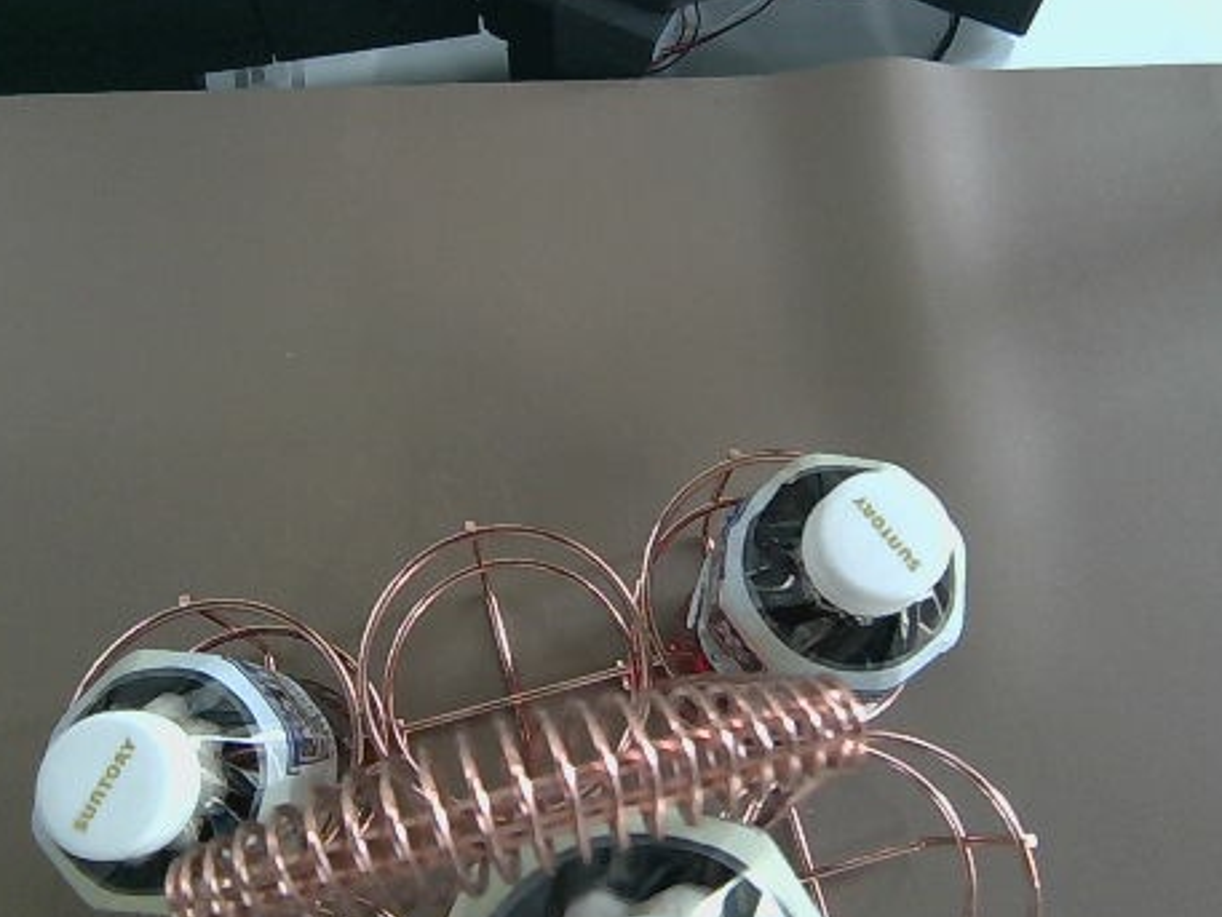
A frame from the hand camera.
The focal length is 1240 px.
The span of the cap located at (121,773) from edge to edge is 32 mm.
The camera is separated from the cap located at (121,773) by 244 mm.
